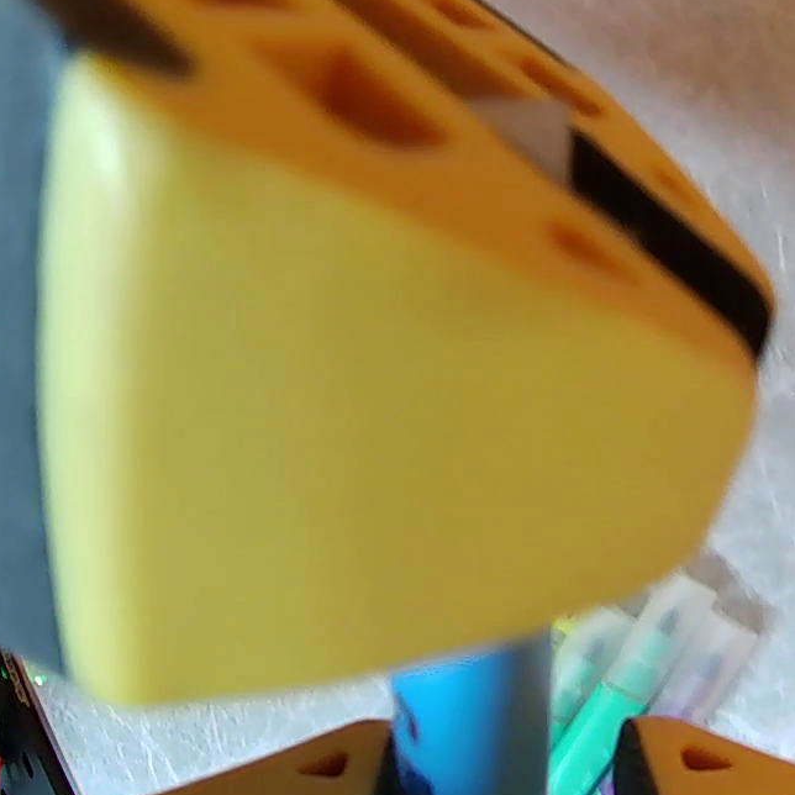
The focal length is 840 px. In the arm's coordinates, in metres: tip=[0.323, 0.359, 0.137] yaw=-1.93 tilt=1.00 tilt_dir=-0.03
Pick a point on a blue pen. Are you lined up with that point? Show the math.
Blue pen: pixel (468, 715)
Where the gripper would land if it went straight down: (508, 729)
Offset right in the image: about 0.005 m (measured parallel to the ground, though from here the point appears left of the landing spot)
Offset up in the image: about 0.002 m
Image right, in the arm's axes = (cos(yaw), sin(yaw)) = (cos(-1.93), sin(-1.93)) = (-0.352, -0.936)
Image up, in the arm's axes = (-sin(yaw), cos(yaw)) = (0.936, -0.352)
Move = offset right * image right + offset up * image up = 0.005 * (-0.352, -0.936) + 0.002 * (0.936, -0.352) = (0.000, -0.005) m
Target = tip + move = (0.323, 0.359) + (0.000, -0.005) = (0.323, 0.354) m
Distance to move = sqrt(0.000^2 + (-0.005)^2) = 0.005 m
Lined up (within 0.02 m)? 0.005 < 0.02, so yes
